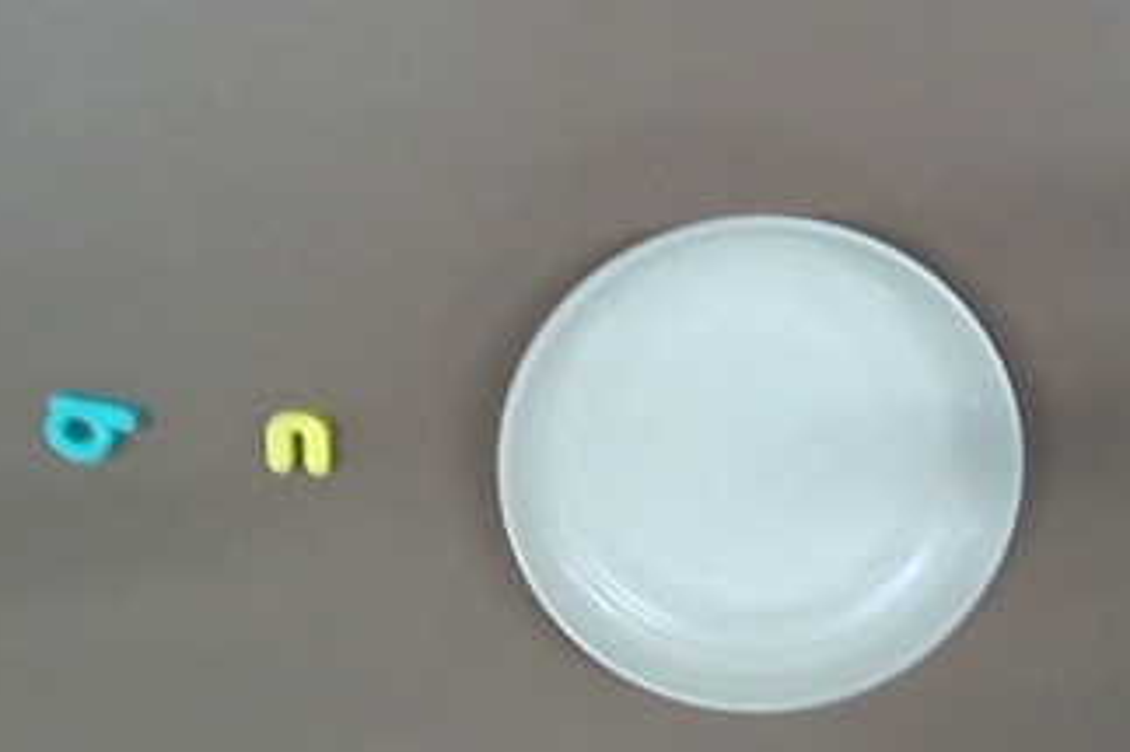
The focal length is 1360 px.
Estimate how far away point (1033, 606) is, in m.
0.558
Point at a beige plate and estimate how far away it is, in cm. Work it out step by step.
Location: (760, 466)
Edges: (498, 465), (1023, 465)
Size in pixels = 1023 − 498 = 525 px
Physical size ≈ 19.8 cm
Distance = focal length × physical size / size in pixels = 1360 × 19.8 / 525 = 51.3 cm
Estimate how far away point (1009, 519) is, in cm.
52.1
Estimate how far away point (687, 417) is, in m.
0.526
